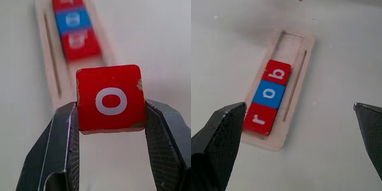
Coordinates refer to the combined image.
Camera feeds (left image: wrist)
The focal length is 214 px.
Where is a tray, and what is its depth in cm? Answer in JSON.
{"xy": [52, 34], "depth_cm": 20.6}
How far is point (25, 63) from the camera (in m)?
0.196
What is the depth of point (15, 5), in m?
0.241
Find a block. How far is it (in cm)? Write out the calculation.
Position in the image: (110, 98)
Edge pixels: (77, 101), (143, 97)
Size in the image = √((143 - 77)² + (101 - 97)²) = 66 px
Real size ≈ 3.0 cm
Distance from the camera = focal length · real size / size in the image = 214 · 3.0 / 66 = 9.7 cm
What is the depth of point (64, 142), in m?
0.067
